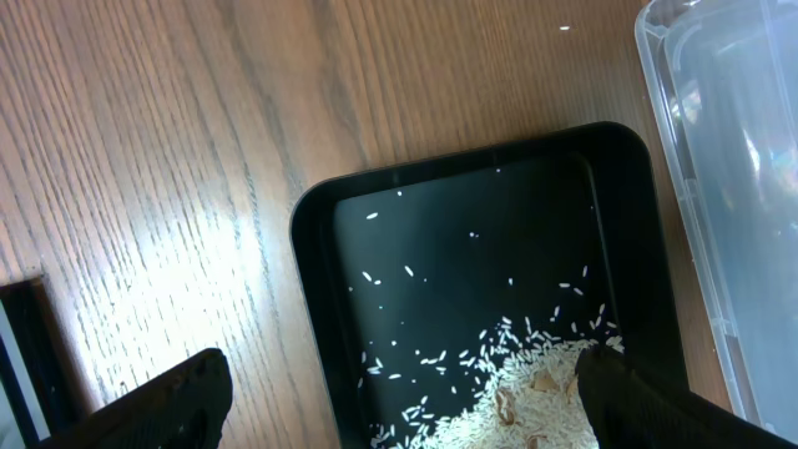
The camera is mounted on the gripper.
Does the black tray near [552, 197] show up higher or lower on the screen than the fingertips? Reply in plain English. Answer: The black tray near [552, 197] is higher in the photo.
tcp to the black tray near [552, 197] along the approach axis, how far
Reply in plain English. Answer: Approx. 6.2 inches.
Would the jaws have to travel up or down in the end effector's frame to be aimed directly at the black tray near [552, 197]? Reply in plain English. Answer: Move down.
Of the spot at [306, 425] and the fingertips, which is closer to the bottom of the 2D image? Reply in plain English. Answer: The spot at [306, 425] is nearer the bottom of the 2D image than the fingertips.
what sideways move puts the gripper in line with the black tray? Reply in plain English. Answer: 3.6 inches right, approximately.
